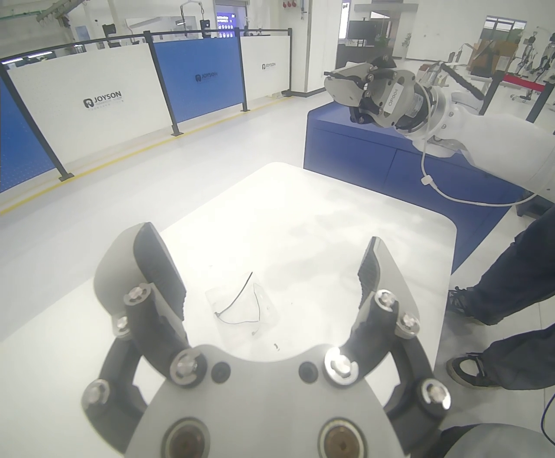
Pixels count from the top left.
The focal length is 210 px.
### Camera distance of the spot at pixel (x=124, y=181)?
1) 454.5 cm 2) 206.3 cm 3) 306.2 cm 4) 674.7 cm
2)

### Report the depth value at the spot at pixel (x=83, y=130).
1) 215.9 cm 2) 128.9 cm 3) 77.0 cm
1)

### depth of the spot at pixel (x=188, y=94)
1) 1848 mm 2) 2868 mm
2)

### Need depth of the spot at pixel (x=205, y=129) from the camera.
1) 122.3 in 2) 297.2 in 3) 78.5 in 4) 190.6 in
1)

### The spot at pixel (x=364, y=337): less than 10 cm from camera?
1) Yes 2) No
1)

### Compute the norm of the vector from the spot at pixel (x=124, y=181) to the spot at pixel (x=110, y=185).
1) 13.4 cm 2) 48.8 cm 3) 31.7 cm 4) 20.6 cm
1)

